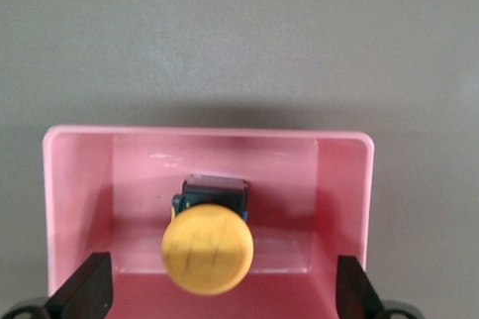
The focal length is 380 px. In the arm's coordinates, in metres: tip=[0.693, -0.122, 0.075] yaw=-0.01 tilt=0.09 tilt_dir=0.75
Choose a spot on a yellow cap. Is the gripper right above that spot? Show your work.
Yellow cap: pixel (207, 240)
Where the gripper would land: (227, 264)
Offset right in the image ≈ -0.008 m
Offset up in the image ≈ 0.013 m
Image right, in the arm's axes = (cos(yaw), sin(yaw)) = (cos(-0.01), sin(-0.01)) = (1.000, -0.010)
Image up, in the arm's axes = (-sin(yaw), cos(yaw)) = (0.010, 1.000)
Move = offset right × image right + offset up × image up = -0.008 × (1.000, -0.010) + 0.013 × (0.010, 1.000) = (-0.008, 0.013) m
Target = tip + move = (0.693, -0.122) + (-0.008, 0.013) = (0.685, -0.109) m
Length of the move = √((-0.008)² + 0.013²) = 0.015 m
Lined up (within 0.02 m)? 0.015 < 0.02, so yes
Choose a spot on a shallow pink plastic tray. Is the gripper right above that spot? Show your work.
Shallow pink plastic tray: pixel (113, 177)
Where the gripper would land: (227, 264)
Offset right in the image ≈ -0.068 m
Offset up in the image ≈ 0.025 m
Image right, in the arm's axes = (cos(yaw), sin(yaw)) = (cos(-0.01), sin(-0.01)) = (1.000, -0.010)
Image up, in the arm's axes = (-sin(yaw), cos(yaw)) = (0.010, 1.000)
Move = offset right × image right + offset up × image up = -0.068 × (1.000, -0.010) + 0.025 × (0.010, 1.000) = (-0.068, 0.026) m
Target = tip + move = (0.693, -0.122) + (-0.068, 0.026) = (0.625, -0.096) m
Length of the move = √((-0.068)² + 0.026²) = 0.073 m
Lined up (within 0.02 m)? 0.073 ≥ 0.02, so no
